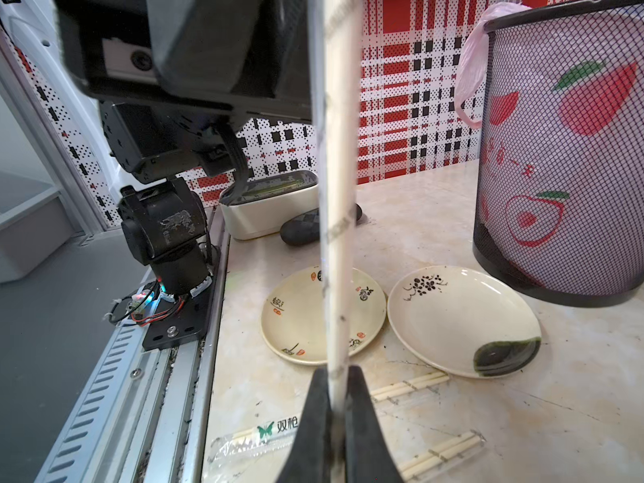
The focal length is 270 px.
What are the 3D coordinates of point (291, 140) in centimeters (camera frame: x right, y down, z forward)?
(-7.3, -23.0, 65.6)

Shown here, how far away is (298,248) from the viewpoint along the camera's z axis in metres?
0.474

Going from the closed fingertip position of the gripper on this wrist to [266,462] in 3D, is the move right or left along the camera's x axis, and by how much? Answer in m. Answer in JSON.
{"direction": "left", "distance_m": 0.049}

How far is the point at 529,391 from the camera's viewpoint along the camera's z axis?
234 mm

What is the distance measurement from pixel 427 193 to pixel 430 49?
1.100 ft

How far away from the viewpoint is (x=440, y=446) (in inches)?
8.26

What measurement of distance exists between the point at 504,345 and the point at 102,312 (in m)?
0.512

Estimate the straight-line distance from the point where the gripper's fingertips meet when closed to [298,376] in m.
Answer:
0.199

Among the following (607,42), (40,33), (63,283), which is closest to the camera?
(607,42)

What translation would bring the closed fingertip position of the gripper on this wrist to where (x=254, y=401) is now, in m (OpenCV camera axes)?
(-0.069, 0.093, 0.168)

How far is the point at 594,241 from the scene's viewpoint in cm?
26.0

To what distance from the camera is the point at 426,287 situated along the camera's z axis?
0.350m

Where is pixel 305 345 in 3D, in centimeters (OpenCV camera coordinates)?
(-1.8, 10.7, 30.3)

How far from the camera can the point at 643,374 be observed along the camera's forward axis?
0.231 m

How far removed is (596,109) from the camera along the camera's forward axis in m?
0.210

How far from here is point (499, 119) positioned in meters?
0.281

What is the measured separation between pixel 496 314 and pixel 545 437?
116 mm

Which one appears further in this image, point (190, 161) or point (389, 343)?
point (389, 343)

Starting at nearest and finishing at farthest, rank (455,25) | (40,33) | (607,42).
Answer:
(607,42), (40,33), (455,25)

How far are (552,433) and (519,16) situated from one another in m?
0.323

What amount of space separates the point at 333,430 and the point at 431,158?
0.802 metres

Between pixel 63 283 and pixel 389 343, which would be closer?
pixel 389 343

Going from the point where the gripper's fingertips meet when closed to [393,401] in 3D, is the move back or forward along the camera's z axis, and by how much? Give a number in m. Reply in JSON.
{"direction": "forward", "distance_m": 0.147}

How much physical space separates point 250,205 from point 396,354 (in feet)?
1.106

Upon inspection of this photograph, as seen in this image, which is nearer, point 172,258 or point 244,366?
point 244,366

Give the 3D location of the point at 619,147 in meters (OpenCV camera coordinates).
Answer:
(0.252, -0.074, 0.214)

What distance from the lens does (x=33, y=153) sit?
0.563m
